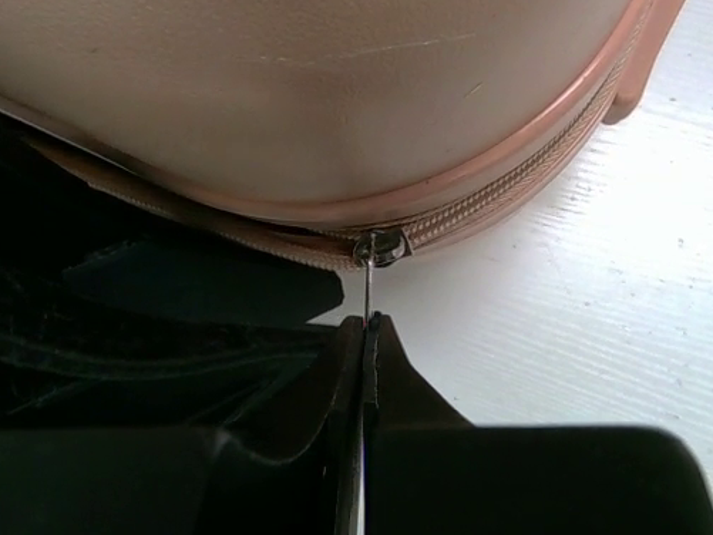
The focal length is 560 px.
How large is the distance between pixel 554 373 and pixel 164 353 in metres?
0.184

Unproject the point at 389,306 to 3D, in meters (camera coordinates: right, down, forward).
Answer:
(0.016, 0.018, 0.264)

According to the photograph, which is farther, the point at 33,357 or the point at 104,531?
the point at 33,357

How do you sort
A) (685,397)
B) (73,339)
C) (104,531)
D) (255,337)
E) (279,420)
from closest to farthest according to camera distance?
(104,531) → (279,420) → (73,339) → (255,337) → (685,397)

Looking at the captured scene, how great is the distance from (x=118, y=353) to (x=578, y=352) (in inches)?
7.81

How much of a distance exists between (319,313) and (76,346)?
87 mm

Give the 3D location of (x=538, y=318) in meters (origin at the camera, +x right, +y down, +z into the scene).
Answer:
(0.082, 0.023, 0.249)

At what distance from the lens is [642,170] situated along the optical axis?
0.797ft

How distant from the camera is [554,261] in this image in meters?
0.249

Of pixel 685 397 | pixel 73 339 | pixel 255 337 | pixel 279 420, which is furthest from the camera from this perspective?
pixel 685 397

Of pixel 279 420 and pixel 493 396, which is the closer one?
pixel 279 420

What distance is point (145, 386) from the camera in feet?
0.375

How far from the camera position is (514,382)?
249mm

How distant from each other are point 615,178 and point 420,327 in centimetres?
11.1

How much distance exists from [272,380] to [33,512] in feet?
0.355

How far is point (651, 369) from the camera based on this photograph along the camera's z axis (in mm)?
237

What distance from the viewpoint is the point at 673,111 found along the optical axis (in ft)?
0.792

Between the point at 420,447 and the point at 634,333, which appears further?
the point at 634,333

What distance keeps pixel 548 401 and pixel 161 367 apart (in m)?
0.185

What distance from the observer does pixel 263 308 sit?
0.165 m

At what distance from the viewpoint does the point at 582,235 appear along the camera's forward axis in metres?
0.247

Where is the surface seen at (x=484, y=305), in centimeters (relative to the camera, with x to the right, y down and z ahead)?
(5.9, 1.7, 25.5)

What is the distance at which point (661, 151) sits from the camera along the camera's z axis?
0.242m
